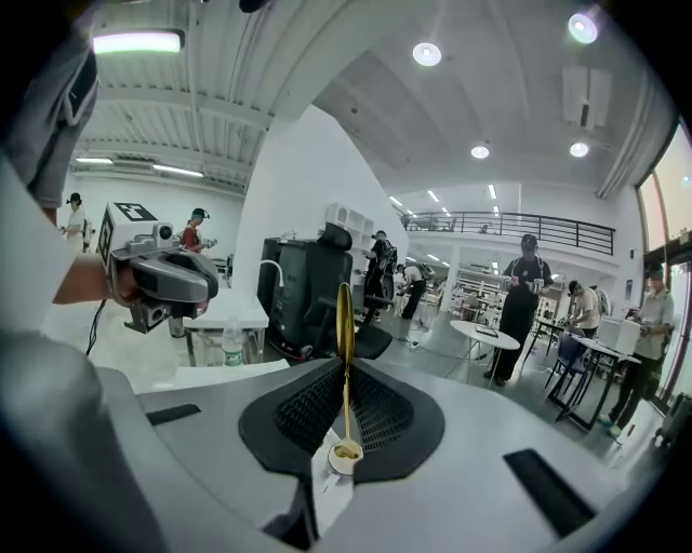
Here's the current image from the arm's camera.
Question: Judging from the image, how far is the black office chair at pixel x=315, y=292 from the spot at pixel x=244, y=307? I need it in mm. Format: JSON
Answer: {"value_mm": 504}

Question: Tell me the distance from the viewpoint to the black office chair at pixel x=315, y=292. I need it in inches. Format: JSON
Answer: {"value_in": 41.5}

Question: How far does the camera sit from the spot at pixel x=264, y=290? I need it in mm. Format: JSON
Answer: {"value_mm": 1664}

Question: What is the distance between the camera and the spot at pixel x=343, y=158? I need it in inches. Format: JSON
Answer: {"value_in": 105.7}

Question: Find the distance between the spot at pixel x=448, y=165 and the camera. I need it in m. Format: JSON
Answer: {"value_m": 4.719}

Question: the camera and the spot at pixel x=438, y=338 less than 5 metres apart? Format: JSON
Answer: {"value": true}

